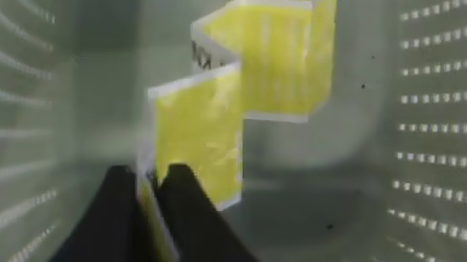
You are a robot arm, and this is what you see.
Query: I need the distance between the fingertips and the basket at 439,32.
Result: ~168 mm.
